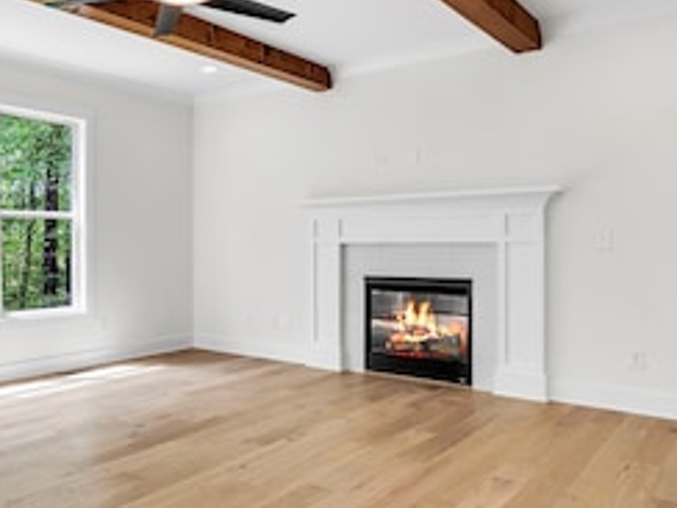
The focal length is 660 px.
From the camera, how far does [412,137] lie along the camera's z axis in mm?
5440

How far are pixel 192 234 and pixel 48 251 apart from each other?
1.61 m

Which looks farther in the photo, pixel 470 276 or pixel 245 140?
pixel 245 140

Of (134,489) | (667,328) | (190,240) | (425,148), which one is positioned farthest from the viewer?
(190,240)

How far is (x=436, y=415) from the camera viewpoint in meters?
4.26

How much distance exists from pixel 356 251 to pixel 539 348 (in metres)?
1.59

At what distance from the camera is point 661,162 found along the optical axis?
457 centimetres

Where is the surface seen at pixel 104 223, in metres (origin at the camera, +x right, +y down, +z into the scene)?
(-2.14, -0.27, 5.58)

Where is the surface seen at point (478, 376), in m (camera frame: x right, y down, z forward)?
(0.92, 0.89, 5.06)

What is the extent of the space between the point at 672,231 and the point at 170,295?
13.3ft

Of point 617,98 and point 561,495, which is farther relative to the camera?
point 617,98

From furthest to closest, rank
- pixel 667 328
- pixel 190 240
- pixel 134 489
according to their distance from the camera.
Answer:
pixel 190 240 → pixel 667 328 → pixel 134 489

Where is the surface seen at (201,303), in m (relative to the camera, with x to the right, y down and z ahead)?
(-1.45, 0.51, 6.49)

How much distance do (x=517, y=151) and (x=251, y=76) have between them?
235 cm

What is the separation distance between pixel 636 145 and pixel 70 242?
426 cm

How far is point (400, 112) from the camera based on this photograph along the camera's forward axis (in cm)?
548

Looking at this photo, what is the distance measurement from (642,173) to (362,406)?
7.38ft

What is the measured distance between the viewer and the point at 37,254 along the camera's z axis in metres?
5.17

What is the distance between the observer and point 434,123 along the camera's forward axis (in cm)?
535

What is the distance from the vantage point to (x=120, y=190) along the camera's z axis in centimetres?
574

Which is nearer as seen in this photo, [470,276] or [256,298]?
[470,276]

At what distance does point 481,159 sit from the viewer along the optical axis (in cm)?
515

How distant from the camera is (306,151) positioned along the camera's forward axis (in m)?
5.91
